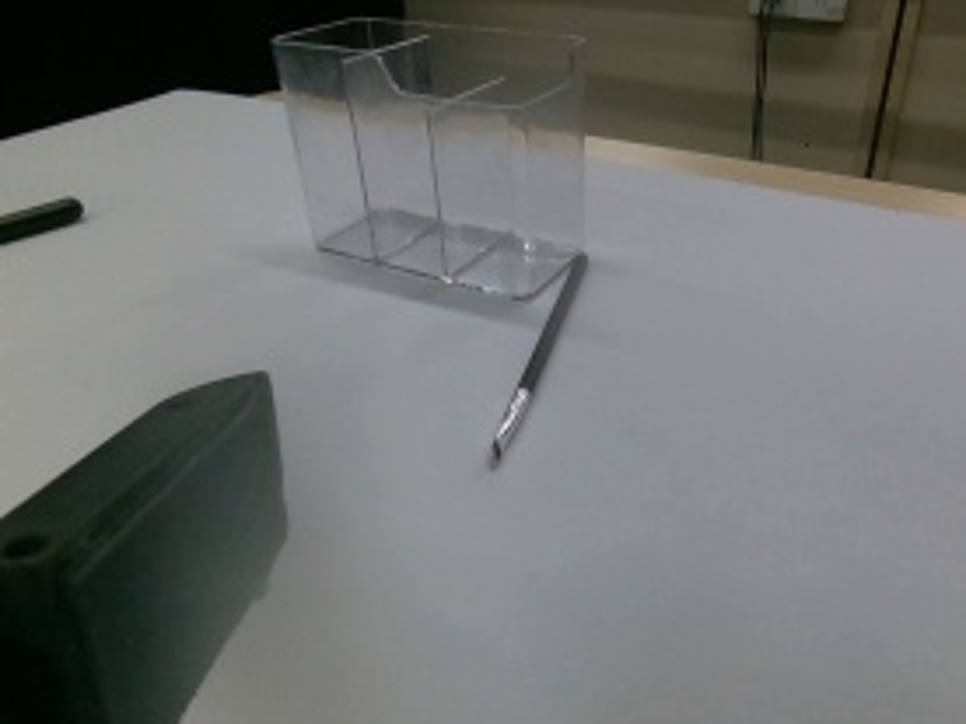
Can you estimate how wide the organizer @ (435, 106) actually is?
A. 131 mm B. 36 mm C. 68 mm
A
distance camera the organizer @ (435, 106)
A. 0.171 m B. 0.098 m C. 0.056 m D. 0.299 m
D
